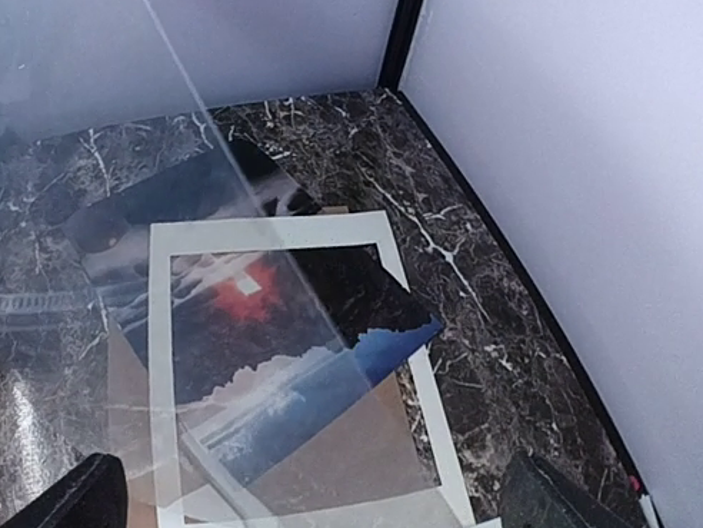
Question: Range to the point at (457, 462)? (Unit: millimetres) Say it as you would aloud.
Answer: four hundred seventy-nine millimetres

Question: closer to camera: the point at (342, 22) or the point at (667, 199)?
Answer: the point at (667, 199)

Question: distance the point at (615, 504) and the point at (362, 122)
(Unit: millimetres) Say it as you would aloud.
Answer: six hundred fifty-three millimetres

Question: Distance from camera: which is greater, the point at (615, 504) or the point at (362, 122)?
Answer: the point at (362, 122)

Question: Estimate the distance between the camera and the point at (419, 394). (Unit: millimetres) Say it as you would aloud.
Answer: five hundred sixteen millimetres

